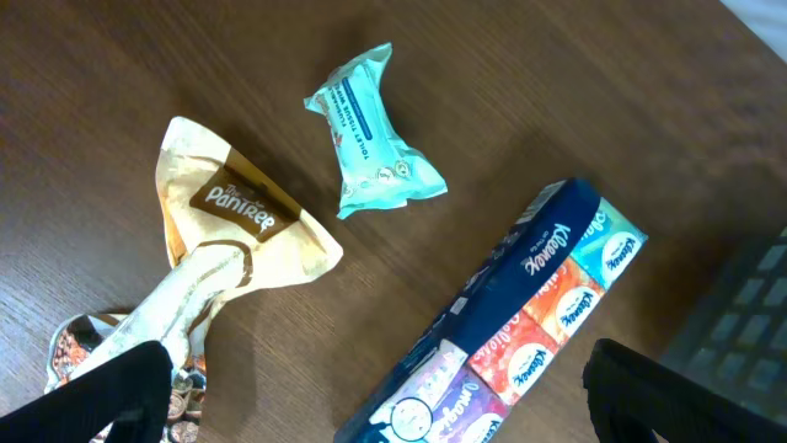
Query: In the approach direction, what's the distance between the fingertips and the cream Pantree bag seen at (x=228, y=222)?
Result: Roughly 6.7 in ahead of the tips.
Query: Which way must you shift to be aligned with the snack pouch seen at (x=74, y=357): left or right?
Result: Going by the photo, left.
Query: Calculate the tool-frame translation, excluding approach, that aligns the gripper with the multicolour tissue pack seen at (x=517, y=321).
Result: The alignment correction needed for the multicolour tissue pack seen at (x=517, y=321) in the tool frame is 3.4 in to the right and 4.3 in down.
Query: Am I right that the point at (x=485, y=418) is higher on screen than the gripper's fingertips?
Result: No.
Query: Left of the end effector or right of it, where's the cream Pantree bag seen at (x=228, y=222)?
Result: It's left for the cream Pantree bag seen at (x=228, y=222).
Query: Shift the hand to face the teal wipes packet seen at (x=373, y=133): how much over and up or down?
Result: 0.6 in to the left and 0.2 in up.
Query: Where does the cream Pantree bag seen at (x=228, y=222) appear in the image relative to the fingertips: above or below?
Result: In the image, the cream Pantree bag seen at (x=228, y=222) is above the fingertips.
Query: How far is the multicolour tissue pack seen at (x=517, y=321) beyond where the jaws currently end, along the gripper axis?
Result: That'd be 5.8 in.
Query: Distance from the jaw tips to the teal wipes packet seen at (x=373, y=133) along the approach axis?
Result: Close to 8.3 in.
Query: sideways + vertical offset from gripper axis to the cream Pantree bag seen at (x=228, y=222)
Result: In the gripper's own frame, pointing the fingers straight at the cream Pantree bag seen at (x=228, y=222) calls for a shift of 4.4 in to the left and 1.8 in down.
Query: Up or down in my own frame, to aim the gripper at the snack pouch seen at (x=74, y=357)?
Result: In the gripper's own frame, the vertical direction toward the snack pouch seen at (x=74, y=357) is down.
